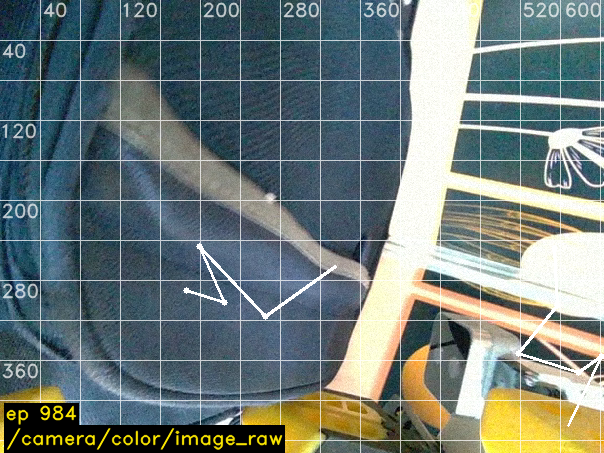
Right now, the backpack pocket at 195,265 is 0.050 m from the gripper tips.
